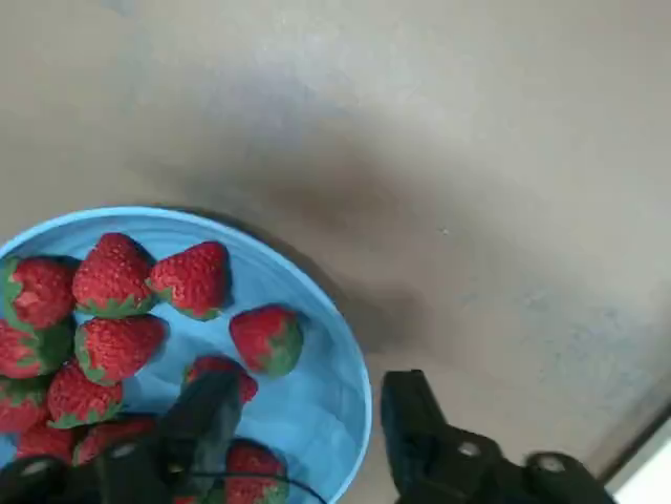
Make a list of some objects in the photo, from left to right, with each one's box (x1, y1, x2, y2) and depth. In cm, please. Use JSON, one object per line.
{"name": "blue plate", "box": [0, 207, 371, 502], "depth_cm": 21.4}
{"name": "red strawberry", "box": [0, 257, 74, 331], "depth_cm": 16.3}
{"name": "red strawberry", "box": [0, 319, 72, 379], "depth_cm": 17.7}
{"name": "red strawberry", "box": [16, 423, 74, 465], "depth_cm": 19.6}
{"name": "red strawberry", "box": [47, 362, 123, 428], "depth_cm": 18.3}
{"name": "red strawberry", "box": [72, 233, 155, 318], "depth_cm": 16.6}
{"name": "red strawberry", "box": [72, 416, 156, 465], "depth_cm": 19.8}
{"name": "red strawberry", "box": [74, 315, 165, 385], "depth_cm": 17.3}
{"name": "red strawberry", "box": [147, 242, 228, 320], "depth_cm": 16.6}
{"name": "red strawberry", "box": [183, 356, 258, 403], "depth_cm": 18.7}
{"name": "red strawberry", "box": [224, 440, 288, 504], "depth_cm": 21.3}
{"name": "red strawberry", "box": [230, 306, 304, 377], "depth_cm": 17.7}

